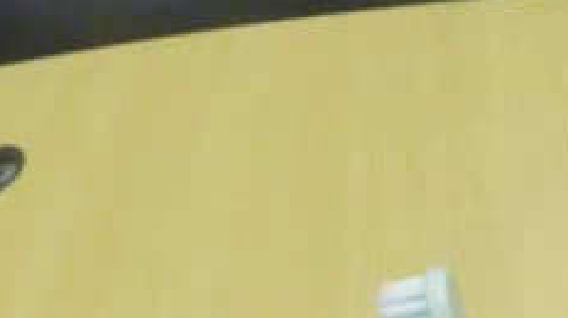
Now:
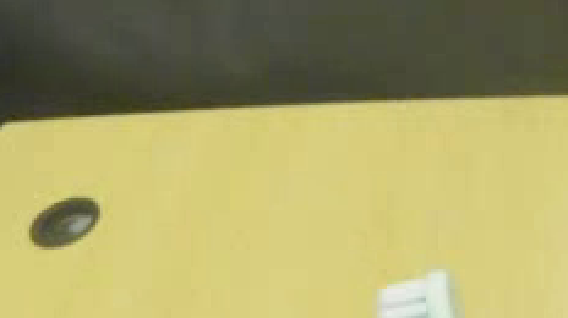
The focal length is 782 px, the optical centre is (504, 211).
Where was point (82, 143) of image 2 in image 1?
[4, 91]
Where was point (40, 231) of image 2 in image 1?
out of view
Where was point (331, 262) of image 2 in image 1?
[266, 189]
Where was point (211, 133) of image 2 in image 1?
[138, 68]
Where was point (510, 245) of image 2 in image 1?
[454, 156]
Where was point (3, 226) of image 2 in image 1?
out of view
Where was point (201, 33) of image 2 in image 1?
out of view
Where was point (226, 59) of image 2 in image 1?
out of view
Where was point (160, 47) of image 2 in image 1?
out of view
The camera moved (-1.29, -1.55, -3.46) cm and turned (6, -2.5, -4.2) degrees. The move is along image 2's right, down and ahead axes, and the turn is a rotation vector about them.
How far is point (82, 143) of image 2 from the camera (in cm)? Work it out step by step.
In image 1: (4, 91)
Lens distortion: too large to triangulate
Estimated depth ≈ 67.5 cm
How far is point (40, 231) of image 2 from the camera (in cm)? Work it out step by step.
In image 1: out of view, so can't triangulate
Estimated depth ≈ 56.5 cm
